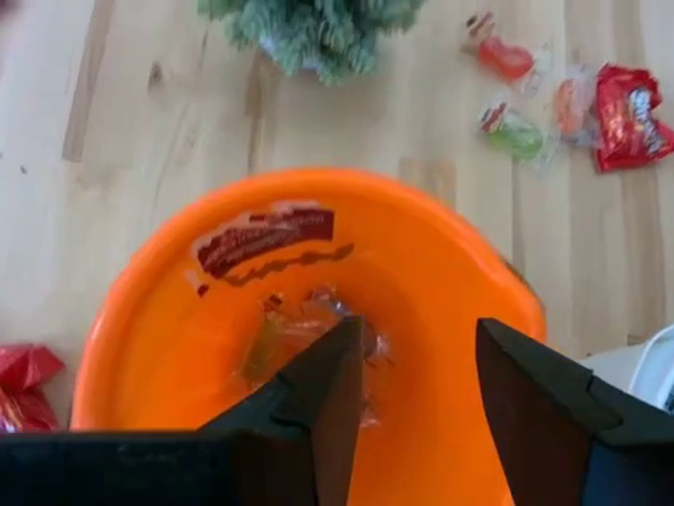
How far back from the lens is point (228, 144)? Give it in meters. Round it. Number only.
0.32
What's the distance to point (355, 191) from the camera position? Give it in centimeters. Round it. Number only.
18
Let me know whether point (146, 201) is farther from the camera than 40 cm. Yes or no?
no
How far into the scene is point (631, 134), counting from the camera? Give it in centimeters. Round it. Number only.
32
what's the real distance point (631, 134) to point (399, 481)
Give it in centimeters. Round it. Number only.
30
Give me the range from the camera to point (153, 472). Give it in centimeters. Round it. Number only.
4
